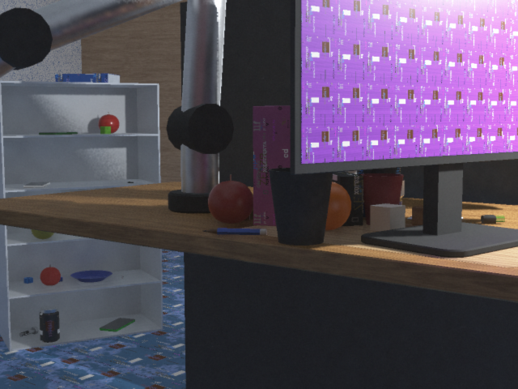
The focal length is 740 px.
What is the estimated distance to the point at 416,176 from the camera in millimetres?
1624

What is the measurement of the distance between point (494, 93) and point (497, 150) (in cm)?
8.2

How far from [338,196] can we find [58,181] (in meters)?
1.987

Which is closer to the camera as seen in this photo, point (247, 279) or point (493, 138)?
point (493, 138)

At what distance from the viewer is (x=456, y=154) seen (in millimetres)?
1015

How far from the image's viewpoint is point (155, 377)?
2.336 m

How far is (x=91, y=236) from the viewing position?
1.253 metres

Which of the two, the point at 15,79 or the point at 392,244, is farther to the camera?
the point at 15,79

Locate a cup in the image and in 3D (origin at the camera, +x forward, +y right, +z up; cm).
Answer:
[380,190], at (116.4, 19.1, 0.6)

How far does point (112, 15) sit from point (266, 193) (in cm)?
40.3

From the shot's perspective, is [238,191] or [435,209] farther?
[238,191]

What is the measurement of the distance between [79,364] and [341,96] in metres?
1.866

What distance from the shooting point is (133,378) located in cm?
232.3

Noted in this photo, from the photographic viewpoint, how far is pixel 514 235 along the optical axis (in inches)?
40.06

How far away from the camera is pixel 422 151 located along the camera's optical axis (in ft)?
3.178

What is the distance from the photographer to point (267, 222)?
118.5 cm

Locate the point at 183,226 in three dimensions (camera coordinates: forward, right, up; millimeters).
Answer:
(1185, -121, -51)

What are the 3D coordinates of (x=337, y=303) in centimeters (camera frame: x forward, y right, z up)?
(177.9, 18.9, -26.0)

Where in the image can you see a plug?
(491, 219)
